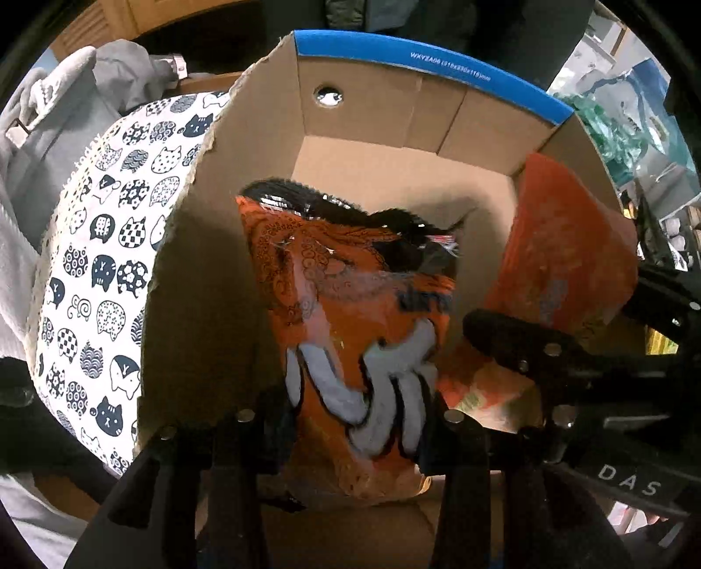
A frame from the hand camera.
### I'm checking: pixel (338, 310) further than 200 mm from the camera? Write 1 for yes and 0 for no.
0

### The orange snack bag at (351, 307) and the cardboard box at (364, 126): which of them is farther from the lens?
The cardboard box.

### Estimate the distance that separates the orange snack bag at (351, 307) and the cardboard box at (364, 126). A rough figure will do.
About 194 mm.

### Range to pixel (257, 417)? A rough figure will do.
About 73 mm.

